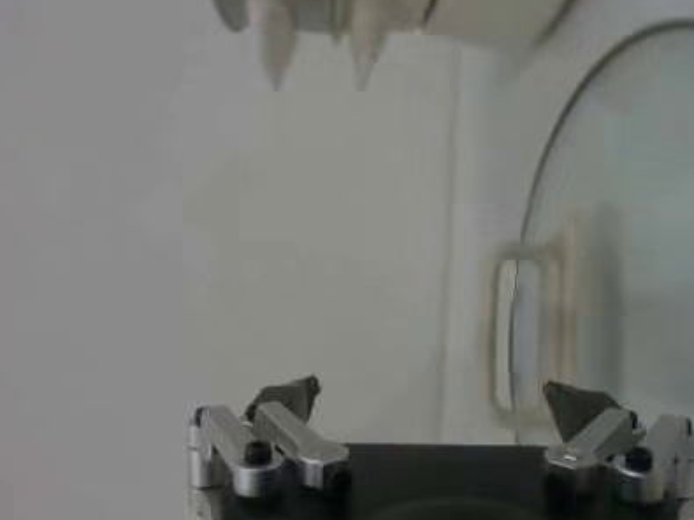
I'm wondering how far the cover at (689,276) is from the spot at pixel (354,375). In mm, please. Digits only.
470
what is distance between the spot at pixel (187,491) and the spot at pixel (322,318)
In mm, please. Digits only.
241
So how far away from us is the spot at pixel (322,318) in this picture, in mm? Digits only.
670
Depth comparison between the spot at pixel (37,144) and the cover at (689,276): which is farther?
spot at pixel (37,144)
